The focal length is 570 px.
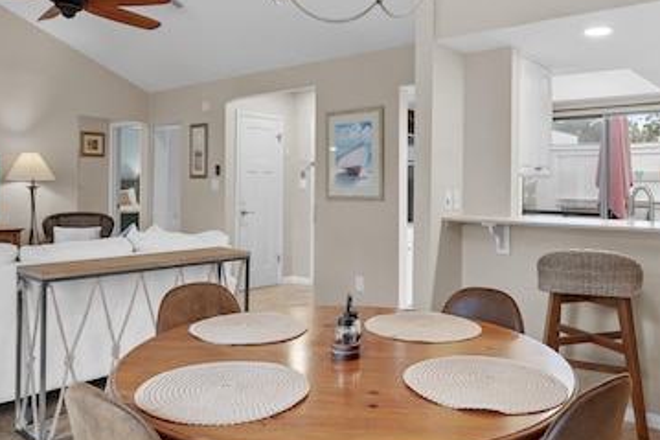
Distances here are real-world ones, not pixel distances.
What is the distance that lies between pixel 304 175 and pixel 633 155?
3.59m

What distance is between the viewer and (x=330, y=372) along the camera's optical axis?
1.45 meters

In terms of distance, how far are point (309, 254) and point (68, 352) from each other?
4.11 m

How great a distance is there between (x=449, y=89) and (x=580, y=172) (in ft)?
10.4

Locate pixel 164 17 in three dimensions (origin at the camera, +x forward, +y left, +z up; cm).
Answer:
(523, 151, 187)

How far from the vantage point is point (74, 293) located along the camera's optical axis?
9.77ft

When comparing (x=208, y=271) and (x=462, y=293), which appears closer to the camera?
(x=462, y=293)

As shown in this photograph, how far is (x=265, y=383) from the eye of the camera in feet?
4.35

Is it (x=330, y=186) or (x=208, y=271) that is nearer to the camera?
(x=208, y=271)

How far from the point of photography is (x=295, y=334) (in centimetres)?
176

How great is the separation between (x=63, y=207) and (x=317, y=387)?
6044 mm

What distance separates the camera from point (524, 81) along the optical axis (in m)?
3.16

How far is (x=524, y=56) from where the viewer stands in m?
3.15

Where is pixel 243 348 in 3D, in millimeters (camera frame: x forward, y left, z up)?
(1633, 235, -353)

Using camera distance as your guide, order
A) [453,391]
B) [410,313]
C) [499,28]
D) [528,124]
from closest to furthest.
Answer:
[453,391], [410,313], [499,28], [528,124]

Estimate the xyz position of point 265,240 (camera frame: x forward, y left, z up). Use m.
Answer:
(6.59, 0.72, -0.21)

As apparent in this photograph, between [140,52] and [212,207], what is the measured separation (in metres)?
1.83

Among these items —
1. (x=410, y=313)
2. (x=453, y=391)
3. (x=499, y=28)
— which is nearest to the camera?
(x=453, y=391)

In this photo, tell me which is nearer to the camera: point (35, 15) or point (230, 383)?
point (230, 383)

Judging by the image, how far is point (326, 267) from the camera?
5.23 meters

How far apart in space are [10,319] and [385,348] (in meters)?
2.07

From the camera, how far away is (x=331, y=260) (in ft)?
17.0

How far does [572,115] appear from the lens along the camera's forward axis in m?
5.40
